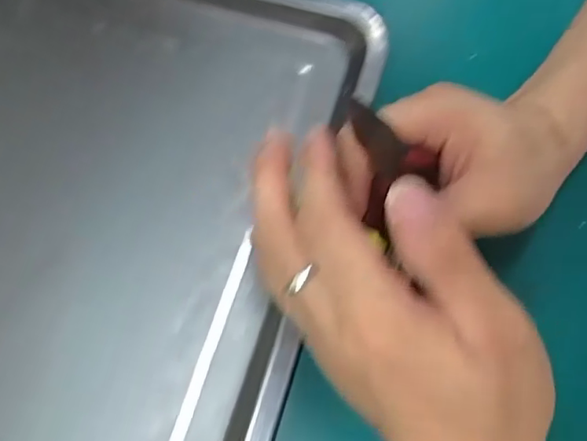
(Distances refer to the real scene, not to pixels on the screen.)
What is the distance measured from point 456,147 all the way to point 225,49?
18.5 cm

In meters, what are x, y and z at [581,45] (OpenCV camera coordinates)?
(0.152, -0.093, 0.297)

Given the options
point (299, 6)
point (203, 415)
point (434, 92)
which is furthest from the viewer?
point (299, 6)

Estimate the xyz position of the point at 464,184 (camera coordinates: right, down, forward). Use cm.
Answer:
(7.3, -1.6, 24.4)

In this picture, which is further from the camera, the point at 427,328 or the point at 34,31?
the point at 34,31

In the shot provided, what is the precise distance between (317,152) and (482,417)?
0.110 meters

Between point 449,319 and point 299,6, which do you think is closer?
point 449,319

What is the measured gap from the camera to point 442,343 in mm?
193

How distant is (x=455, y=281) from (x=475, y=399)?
0.132ft

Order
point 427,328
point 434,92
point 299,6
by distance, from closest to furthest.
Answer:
point 427,328 → point 434,92 → point 299,6

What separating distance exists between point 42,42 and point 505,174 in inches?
11.89

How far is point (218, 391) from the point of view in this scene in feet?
0.959

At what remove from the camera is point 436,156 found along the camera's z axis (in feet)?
0.794

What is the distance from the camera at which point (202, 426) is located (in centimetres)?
28.9

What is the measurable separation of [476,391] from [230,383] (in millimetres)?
138

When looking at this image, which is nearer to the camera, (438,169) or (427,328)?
(427,328)

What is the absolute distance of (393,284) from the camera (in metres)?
0.199

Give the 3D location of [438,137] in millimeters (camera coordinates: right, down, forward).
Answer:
(60, -35, 237)

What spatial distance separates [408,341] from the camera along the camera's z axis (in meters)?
0.195

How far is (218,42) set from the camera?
0.362 metres

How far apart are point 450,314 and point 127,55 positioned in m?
0.273

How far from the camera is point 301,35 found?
357 millimetres

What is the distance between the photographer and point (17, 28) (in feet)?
1.203
